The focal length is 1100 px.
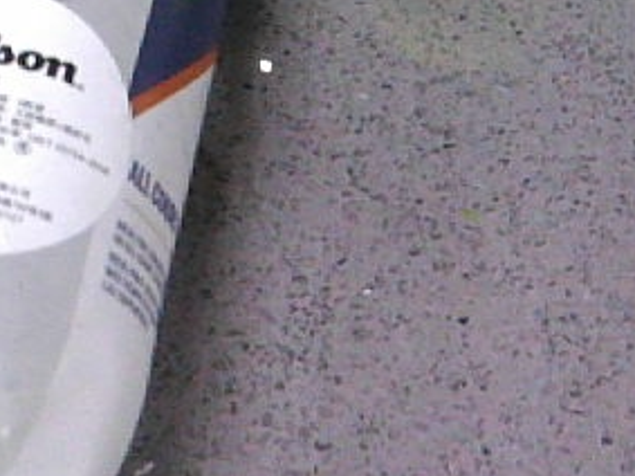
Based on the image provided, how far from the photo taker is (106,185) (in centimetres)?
24.4

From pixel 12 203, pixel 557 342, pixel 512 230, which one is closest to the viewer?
pixel 12 203

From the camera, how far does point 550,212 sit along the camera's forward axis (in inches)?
12.11

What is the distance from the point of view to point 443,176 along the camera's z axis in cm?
31.6

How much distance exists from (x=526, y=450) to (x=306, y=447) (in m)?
0.054

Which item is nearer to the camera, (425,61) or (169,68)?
(169,68)

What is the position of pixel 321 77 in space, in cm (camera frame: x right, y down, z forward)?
(0.2, -4.9, 33.9)

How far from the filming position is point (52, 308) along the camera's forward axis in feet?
0.744

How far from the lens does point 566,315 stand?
28.9 centimetres

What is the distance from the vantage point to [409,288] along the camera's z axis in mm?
296

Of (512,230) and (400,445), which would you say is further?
(512,230)

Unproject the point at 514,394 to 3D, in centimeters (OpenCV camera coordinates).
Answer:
(5.0, 4.0, 27.7)

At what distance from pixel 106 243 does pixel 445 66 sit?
0.461ft

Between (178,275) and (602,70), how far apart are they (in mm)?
144

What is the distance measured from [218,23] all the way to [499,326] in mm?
109

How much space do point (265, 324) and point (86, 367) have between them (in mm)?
71

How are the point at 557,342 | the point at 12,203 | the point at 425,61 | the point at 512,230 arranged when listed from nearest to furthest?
the point at 12,203, the point at 557,342, the point at 512,230, the point at 425,61

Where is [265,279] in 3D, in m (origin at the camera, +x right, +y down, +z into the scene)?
(-0.014, 0.011, 0.300)

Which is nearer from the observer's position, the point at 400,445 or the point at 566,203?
the point at 400,445

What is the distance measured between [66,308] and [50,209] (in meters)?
0.021

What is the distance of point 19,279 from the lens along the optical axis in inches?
8.85

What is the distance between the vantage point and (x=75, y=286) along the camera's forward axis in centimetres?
23.2

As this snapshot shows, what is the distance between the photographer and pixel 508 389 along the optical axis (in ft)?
0.912
